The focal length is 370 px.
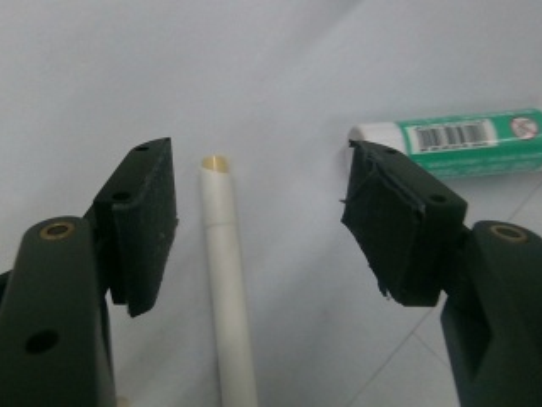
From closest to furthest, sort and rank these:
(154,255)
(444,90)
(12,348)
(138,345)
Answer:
(12,348) → (154,255) → (138,345) → (444,90)

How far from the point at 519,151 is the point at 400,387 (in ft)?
0.327

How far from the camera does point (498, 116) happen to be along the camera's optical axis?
0.147 metres

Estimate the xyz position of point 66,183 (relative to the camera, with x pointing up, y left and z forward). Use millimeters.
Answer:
(8, 85, 146)

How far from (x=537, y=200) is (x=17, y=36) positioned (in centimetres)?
24.1

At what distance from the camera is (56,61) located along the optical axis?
15.6 cm

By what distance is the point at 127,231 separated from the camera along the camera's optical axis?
7.7 centimetres

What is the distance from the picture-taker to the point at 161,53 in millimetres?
162

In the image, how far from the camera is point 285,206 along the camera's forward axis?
6.10 inches

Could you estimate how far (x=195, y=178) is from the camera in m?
0.153

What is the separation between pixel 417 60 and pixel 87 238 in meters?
0.164

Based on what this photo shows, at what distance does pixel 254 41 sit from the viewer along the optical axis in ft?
0.552

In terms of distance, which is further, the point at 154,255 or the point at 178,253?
the point at 178,253

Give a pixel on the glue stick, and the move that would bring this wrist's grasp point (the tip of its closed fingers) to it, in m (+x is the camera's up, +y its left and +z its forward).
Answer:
(470, 143), offset (0.017, -0.078, 0.034)

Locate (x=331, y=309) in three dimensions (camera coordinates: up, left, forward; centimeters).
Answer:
(-4.2, -2.3, 14.9)

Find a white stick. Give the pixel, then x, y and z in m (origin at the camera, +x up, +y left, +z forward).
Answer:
[229,280], at (-0.029, 0.016, 0.139)

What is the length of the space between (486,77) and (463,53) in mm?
15

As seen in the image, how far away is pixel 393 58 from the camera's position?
0.571ft

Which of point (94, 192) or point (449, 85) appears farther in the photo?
point (449, 85)
